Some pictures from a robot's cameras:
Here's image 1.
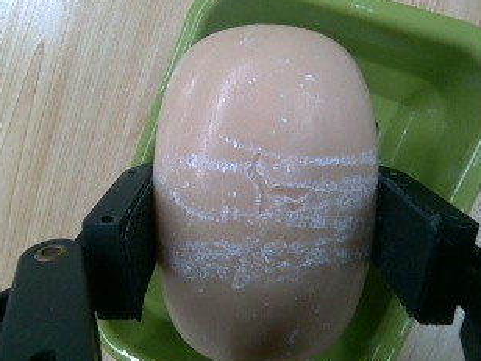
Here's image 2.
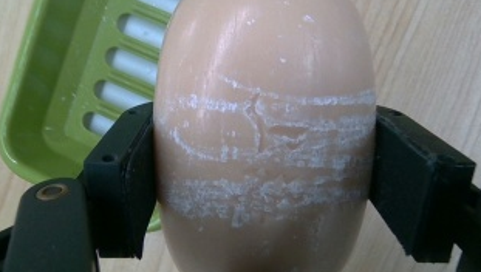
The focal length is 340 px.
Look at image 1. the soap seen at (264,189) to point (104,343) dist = 7.8 centimetres.
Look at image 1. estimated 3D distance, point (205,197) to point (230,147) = 1.1 centimetres.
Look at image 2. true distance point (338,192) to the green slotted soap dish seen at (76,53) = 13.6 centimetres.
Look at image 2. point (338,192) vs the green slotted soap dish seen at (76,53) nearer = Point (338,192).
